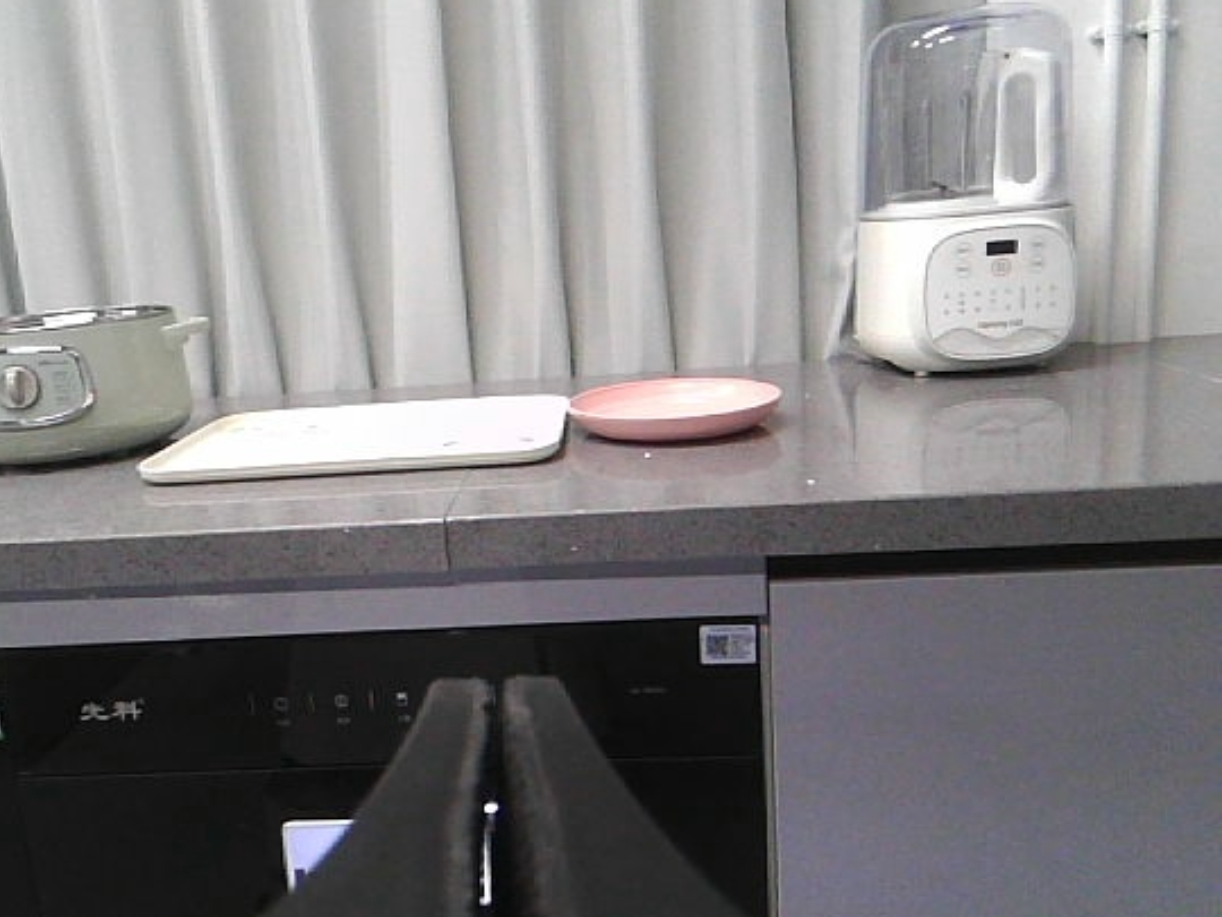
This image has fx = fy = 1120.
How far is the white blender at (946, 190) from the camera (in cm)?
119.7
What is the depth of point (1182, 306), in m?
1.329
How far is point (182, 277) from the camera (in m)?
1.457
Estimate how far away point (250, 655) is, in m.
0.871
